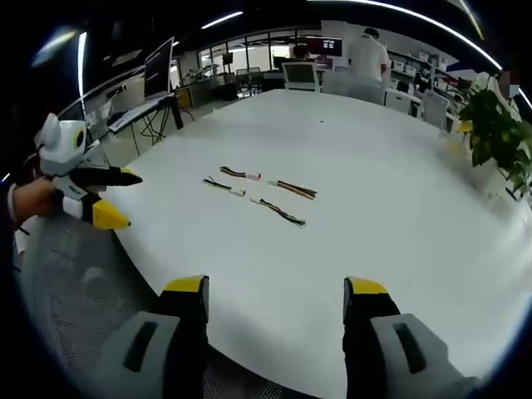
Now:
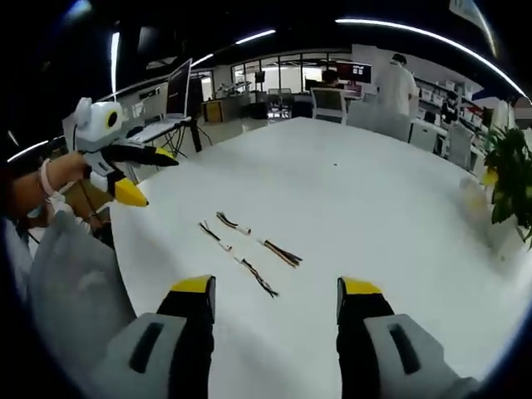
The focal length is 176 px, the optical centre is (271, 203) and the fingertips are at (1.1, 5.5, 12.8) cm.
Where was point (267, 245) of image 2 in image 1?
[280, 184]
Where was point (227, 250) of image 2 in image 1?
[241, 195]
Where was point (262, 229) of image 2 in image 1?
[270, 174]
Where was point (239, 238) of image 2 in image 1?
[250, 184]
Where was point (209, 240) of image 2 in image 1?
[218, 190]
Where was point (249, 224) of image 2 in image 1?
[257, 170]
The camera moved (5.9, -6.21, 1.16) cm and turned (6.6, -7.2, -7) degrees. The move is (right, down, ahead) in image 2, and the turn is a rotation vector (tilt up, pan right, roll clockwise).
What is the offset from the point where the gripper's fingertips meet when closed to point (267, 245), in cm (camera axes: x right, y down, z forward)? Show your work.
Same point in image 1: (280, 184)
Lens distortion: small
Without the rotation = (280, 184) rotated by (-6.6, 7.2, 7) degrees = (303, 207)
Parallax in y = 207 - 245 = -38 px
Pixels from centre = 207 - 203 = 4 px
Depth = (focal length · move down - pixels from centre · move ahead) / parallax = (176 · (-6.21) - 4 · 1.16) / (-38) = (-1092.96 - 4.64) / (-38) = -1097.6 / (-38) = 28.9 cm
Right of the camera = (x - centre x) · depth / focal length = (267 - 271) · 28.9 / 176 = -0.7 cm
Down from the camera = (y - centre y) · depth / focal length = (245 - 203) · 28.9 / 176 = 6.9 cm
From the fingertips = (right, down, depth) - fingertips = (-0.7, 6.9, 28.9) - (1.1, 5.5, 12.8) = (-1.8, 1.4, 16.1) cm
Between the fingers? no
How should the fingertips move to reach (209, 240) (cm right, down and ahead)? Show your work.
Same point in image 1: (218, 190)
Lens distortion: too large to triangulate
Estimated depth ≈ 29.7 cm
Right of the camera ≈ -11.2 cm
Down from the camera ≈ 6.7 cm
From the fingertips = (right, down, depth) - fingertips = (-11.2, 6.7, 29.7) - (1.1, 5.5, 12.8) = (-12.3, 1.2, 16.9) cm
Between the fingers? no
